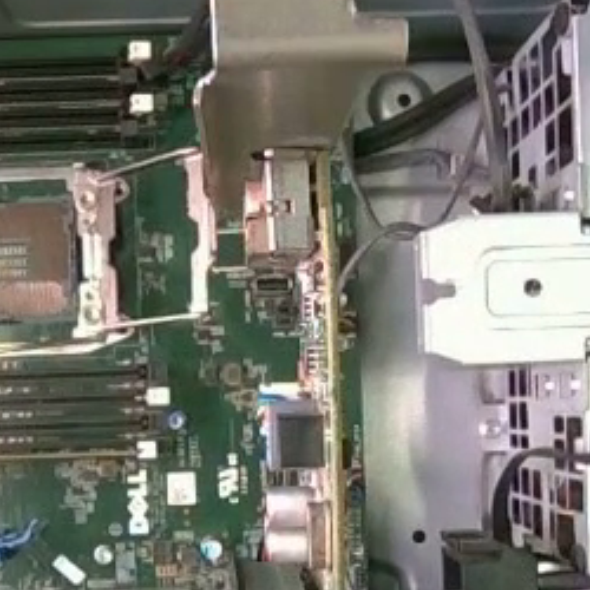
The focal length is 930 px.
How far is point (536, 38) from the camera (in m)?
0.34
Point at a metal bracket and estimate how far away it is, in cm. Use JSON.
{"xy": [518, 286], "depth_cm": 30.2}
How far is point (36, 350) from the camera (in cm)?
37.8
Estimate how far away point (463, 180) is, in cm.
37.2
